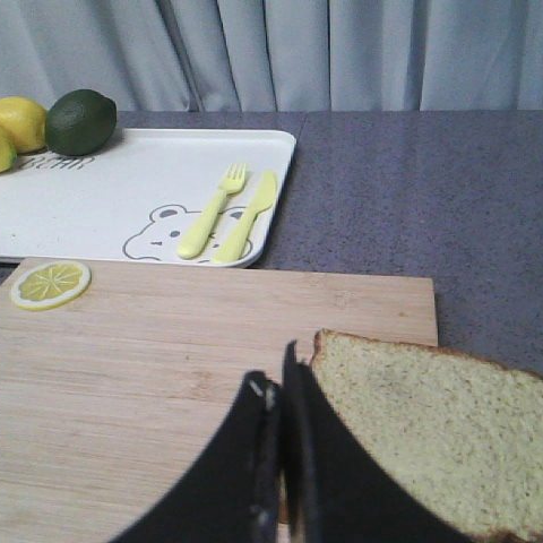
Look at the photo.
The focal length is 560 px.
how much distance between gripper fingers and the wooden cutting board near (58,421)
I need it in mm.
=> 255 millimetres
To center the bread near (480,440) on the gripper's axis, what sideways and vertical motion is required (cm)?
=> right 10.1 centimetres, down 11.3 centimetres
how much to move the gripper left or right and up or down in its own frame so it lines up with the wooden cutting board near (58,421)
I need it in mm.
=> left 128 millimetres, down 134 millimetres
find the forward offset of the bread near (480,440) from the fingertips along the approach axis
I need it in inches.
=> 5.3 inches
